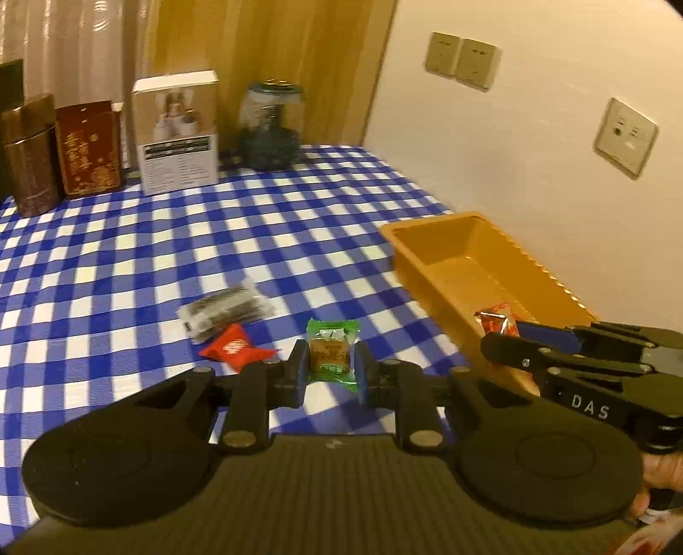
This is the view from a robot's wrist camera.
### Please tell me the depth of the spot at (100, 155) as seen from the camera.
Measured from the camera, the spot at (100, 155) is 39.1 centimeters away.

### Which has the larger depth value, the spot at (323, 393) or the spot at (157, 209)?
Of the spot at (323, 393) and the spot at (157, 209), the more distant from the viewpoint is the spot at (157, 209).

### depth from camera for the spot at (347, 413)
The image puts the spot at (347, 413) at a depth of 25.4 centimeters.

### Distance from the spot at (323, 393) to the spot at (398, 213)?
From the spot at (398, 213) to the spot at (323, 393) it is 36.2 centimeters.

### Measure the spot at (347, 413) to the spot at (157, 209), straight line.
From the spot at (347, 413) to the spot at (157, 209) it is 39.3 centimeters.

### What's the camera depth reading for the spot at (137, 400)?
Seen from the camera, the spot at (137, 400) lies at a depth of 6.9 centimeters.

